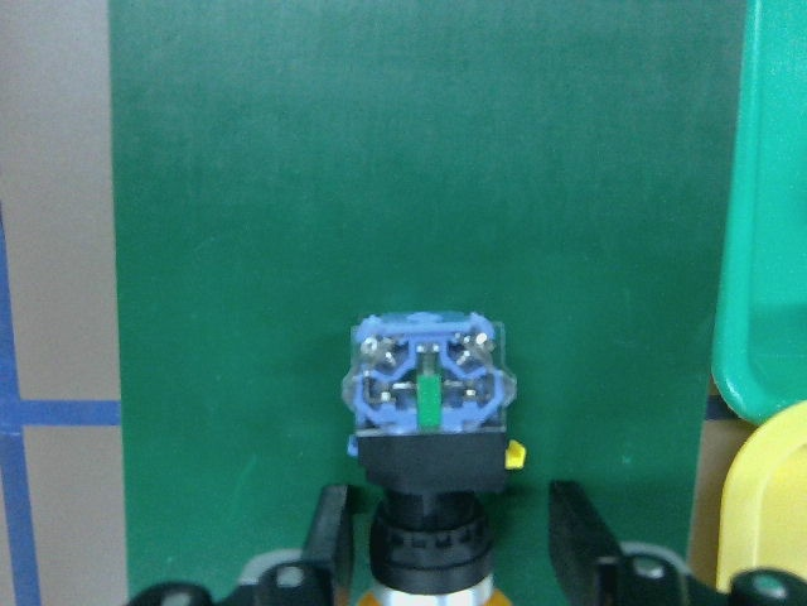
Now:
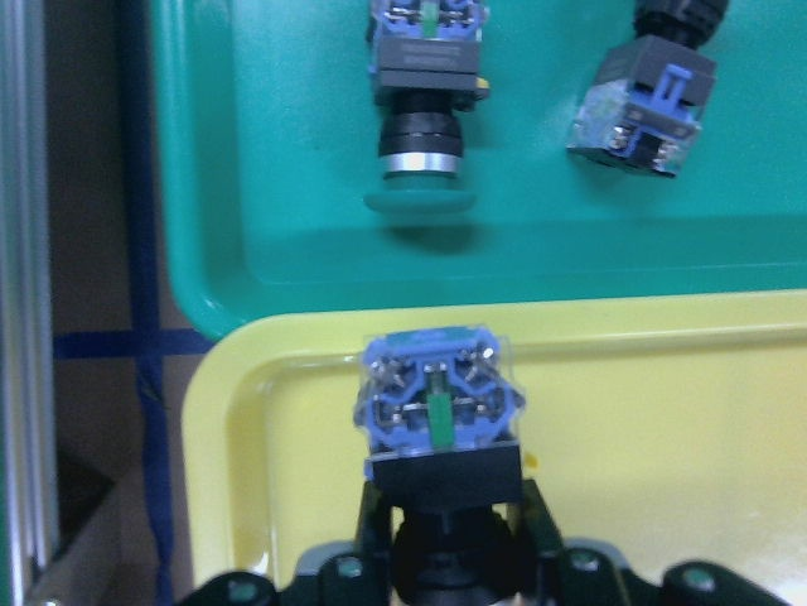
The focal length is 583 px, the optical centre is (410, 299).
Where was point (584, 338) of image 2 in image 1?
out of view
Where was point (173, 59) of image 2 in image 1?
[744, 150]
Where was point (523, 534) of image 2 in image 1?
on the gripper
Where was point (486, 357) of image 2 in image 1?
moved
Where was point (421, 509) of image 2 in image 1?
moved
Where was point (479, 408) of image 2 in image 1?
moved
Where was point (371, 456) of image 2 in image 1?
moved
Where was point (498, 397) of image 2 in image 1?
moved
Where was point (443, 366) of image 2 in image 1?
moved
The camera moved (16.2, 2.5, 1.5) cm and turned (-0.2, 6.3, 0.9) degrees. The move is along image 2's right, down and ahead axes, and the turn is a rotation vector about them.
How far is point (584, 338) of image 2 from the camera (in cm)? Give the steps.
Match in image 1: out of view, so can't triangulate
Depth ≈ 21.2 cm
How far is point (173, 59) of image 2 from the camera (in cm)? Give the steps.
Match in image 1: (744, 150)
Lens distortion: small
With the camera's turn undone = (744, 150) rotated by (0.2, -6.3, -0.9) degrees = (662, 151)
Disparity in x = 662 - 173 = 489 px
Pixels from centre = 662 - 410 = 252 px
Depth = (focal length × move right - pixels from centre × move ahead) / disparity = (583 × 16.2 - 252 × 1.5) / 489 = (9444.6 - 378) / 489 = 9066.6 / 489 = 18.5 cm
